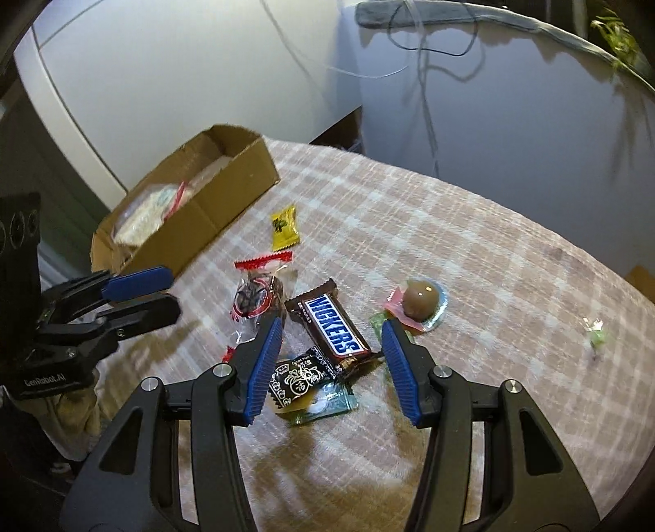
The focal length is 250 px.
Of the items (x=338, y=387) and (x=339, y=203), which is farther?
(x=339, y=203)

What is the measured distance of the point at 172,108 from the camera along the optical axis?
298 mm

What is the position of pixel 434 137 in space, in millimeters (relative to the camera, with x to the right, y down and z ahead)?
(286, -327, 582)

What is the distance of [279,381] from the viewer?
0.477 feet

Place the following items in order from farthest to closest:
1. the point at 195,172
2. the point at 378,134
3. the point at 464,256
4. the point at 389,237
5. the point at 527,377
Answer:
1. the point at 378,134
2. the point at 195,172
3. the point at 389,237
4. the point at 464,256
5. the point at 527,377

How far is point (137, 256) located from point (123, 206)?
174mm

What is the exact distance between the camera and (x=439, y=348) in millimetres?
153

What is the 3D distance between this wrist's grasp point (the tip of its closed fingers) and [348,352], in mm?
31

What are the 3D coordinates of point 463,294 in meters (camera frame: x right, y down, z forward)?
(0.101, 0.028, 0.169)

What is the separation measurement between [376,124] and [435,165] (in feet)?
0.718

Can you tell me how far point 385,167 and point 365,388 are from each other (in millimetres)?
226

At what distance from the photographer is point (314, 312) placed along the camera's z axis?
16.9 centimetres

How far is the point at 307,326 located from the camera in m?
0.168

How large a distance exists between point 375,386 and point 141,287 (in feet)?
0.592

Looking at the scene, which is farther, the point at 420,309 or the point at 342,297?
the point at 342,297

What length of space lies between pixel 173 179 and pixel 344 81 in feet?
1.655

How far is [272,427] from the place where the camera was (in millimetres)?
144

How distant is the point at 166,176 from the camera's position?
318mm

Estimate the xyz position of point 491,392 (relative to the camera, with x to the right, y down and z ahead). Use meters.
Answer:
(0.054, 0.045, 0.063)

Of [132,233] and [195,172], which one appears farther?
[195,172]

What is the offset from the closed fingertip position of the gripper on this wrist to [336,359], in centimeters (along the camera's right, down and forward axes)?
(0.4, 2.6, 1.8)

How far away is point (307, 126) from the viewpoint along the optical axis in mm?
552

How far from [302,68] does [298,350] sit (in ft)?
1.841

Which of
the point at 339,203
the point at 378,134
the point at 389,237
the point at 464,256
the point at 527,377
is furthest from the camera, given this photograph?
the point at 378,134

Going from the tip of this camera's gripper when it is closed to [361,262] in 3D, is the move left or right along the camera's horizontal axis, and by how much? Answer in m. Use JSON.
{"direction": "right", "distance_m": 0.026}

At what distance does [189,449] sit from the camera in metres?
0.138

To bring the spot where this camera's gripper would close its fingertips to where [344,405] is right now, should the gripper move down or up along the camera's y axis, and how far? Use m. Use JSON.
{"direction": "down", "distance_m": 0.058}
